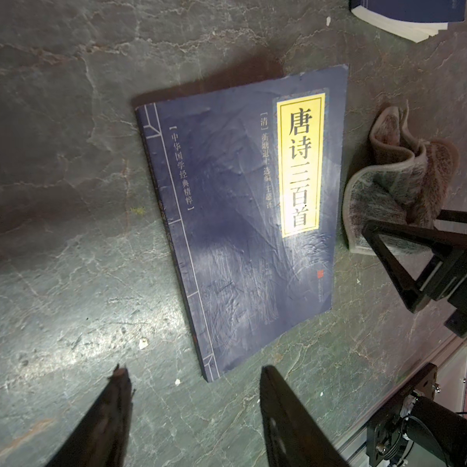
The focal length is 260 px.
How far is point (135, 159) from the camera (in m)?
0.158
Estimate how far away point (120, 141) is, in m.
0.152
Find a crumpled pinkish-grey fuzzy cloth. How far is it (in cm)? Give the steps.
Position in the image: (399, 178)
Opposite edges: (358, 171), (442, 207)
Apparent size = sqrt((442 - 358)**2 + (207 - 171)**2) = 91 px
Real size ~ 8.5 cm
Depth = focal length * real size / apparent size = 260 * 8.5 / 91 = 24.3 cm
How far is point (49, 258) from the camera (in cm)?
14.1
